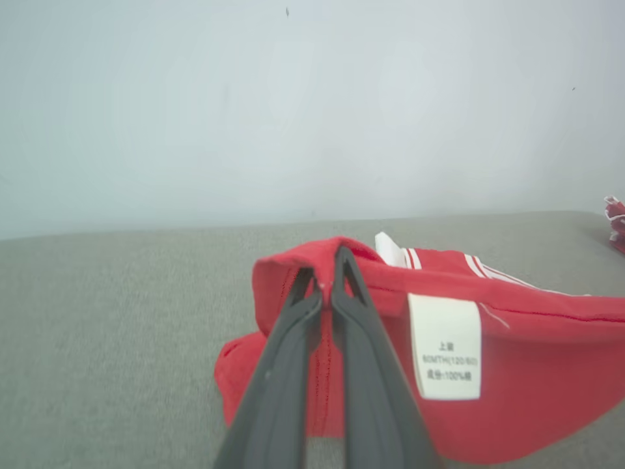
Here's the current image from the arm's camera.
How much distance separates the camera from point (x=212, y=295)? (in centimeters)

About 29.6 cm

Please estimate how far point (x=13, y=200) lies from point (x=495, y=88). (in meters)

About 0.815 m

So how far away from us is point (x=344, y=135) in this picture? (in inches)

About 21.3 in

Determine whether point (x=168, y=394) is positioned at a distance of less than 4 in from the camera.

No

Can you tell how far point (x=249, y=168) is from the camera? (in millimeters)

About 529 mm

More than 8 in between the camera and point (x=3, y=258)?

Yes

